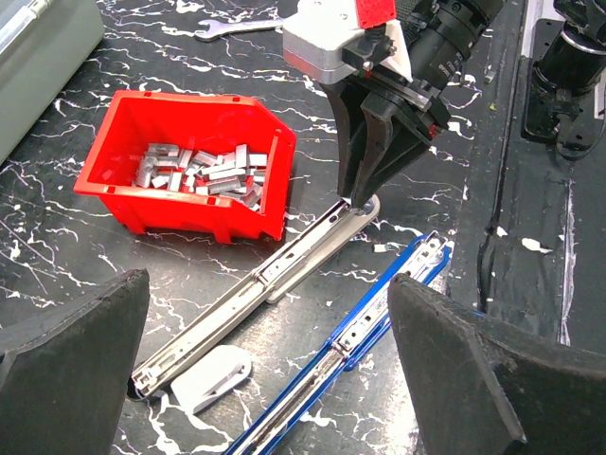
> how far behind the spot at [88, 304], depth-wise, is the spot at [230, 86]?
401 mm farther.
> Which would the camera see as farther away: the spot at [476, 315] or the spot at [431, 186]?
The spot at [431, 186] is more distant.
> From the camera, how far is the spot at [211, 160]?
Somewhere near 433 mm.
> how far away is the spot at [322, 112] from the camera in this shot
It's roughly 482 mm from the lens.
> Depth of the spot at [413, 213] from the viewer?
I'd say 421 mm.
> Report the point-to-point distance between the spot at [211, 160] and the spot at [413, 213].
approx 216 mm
